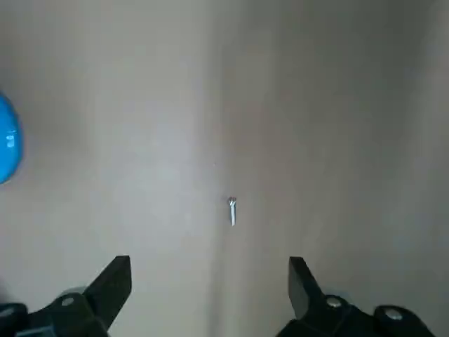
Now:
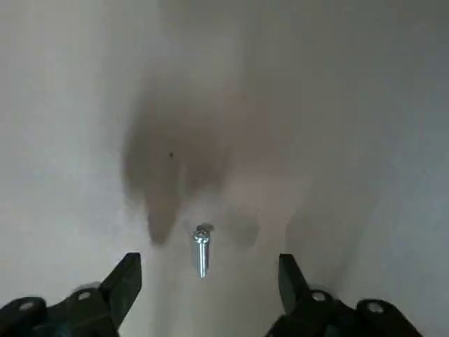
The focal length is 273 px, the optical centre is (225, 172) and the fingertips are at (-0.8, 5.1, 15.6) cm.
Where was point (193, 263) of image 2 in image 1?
[227, 217]
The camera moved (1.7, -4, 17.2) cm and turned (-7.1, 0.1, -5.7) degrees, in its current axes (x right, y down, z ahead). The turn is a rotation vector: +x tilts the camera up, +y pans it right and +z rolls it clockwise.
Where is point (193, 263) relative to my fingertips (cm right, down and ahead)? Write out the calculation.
In image 1: (227, 217)
Lens distortion: small
With the camera's turn undone = (227, 217) rotated by (7.1, -0.1, 5.7) degrees = (224, 183)
Shift in y = 183 - 263 = -80 px
Pixels from centre = 183 - 172 = 11 px
Depth = (focal length · move down - pixels from centre · move ahead) / shift = (273 · (-4) - 11 · 17.2) / (-80) = (-1092 - 189.2) / (-80) = -1281.2 / (-80) = 16.0 cm
Right of the camera = (x - centre x) · depth / focal length = (193 - 225) · 16.0 / 273 = -1.9 cm
Down from the camera = (y - centre y) · depth / focal length = (263 - 172) · 16.0 / 273 = 5.3 cm
Offset = (right, down, depth) - fingertips = (-1.9, 5.3, 16.0) - (-0.8, 5.1, 15.6) = (-1.1, 0.2, 0.4) cm
Is that point where the fingertips would close? yes
